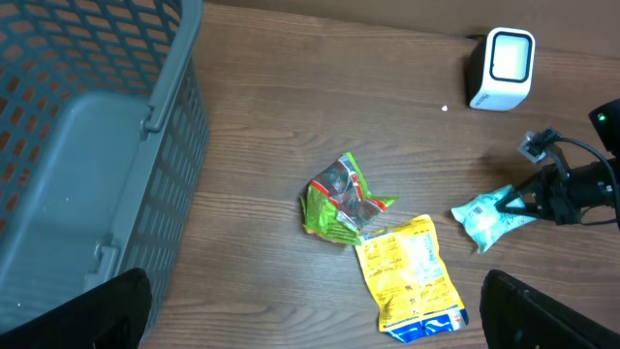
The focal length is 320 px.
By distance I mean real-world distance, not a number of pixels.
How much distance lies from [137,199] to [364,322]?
1.247 ft

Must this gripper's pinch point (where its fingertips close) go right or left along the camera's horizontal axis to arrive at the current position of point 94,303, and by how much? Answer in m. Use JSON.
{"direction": "left", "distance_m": 0.049}

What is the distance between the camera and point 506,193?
0.514m

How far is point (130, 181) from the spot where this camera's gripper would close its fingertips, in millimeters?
200

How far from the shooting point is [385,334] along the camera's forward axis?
0.473 m

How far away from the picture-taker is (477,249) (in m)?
0.522

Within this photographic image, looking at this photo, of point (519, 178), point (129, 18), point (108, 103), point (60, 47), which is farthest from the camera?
point (519, 178)

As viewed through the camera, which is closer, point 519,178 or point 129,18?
point 129,18

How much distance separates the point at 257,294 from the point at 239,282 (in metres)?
0.032

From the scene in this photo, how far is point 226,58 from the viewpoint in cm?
58.2

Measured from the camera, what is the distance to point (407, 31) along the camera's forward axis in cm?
63.5

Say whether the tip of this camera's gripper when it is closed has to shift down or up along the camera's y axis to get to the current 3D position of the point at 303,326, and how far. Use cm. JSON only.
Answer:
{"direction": "down", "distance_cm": 19.1}

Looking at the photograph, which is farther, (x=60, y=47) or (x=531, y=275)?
(x=531, y=275)

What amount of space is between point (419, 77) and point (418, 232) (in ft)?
0.991

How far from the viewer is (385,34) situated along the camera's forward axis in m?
0.629

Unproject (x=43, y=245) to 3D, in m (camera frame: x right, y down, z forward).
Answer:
(-0.382, 0.100, 0.443)

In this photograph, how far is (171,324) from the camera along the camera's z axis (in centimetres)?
45.3

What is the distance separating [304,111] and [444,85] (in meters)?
0.279

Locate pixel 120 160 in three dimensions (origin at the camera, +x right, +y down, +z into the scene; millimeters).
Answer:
(-299, -23, 489)

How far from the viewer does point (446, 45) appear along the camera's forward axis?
0.635 m

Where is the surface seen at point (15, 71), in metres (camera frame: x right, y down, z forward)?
(-0.373, -0.131, 0.393)

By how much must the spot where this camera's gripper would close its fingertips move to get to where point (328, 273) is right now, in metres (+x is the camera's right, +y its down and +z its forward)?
(0.028, 0.120, 0.395)

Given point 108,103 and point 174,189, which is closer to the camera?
point 174,189

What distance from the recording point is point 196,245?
485 mm

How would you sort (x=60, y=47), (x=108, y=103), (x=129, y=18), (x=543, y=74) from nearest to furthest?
1. (x=129, y=18)
2. (x=60, y=47)
3. (x=108, y=103)
4. (x=543, y=74)

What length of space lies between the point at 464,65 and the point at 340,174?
360mm

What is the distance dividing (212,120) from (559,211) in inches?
21.68
